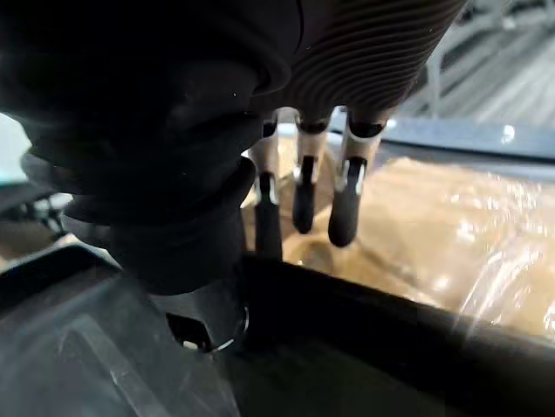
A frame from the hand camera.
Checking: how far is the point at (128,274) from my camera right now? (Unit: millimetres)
62 millimetres
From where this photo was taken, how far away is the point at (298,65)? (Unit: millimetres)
67 millimetres
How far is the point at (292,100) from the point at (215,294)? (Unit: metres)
0.062 metres
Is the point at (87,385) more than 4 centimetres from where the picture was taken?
yes
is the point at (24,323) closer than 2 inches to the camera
no
